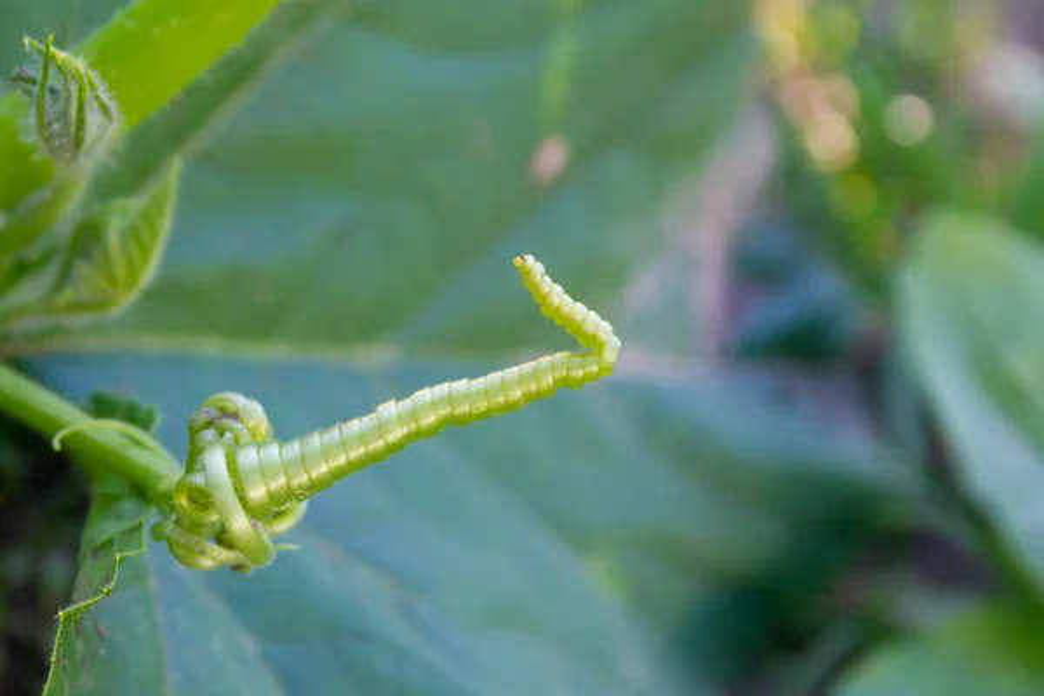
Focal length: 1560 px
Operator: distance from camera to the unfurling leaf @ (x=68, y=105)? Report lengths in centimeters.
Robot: ~18.2 cm
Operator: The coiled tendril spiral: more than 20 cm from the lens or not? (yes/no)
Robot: No
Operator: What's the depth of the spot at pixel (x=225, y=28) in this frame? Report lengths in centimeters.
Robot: ~18.6 cm
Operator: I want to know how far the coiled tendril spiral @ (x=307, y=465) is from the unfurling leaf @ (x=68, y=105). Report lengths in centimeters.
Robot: ~5.2 cm
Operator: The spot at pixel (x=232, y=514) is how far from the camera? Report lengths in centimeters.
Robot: ~16.9 cm
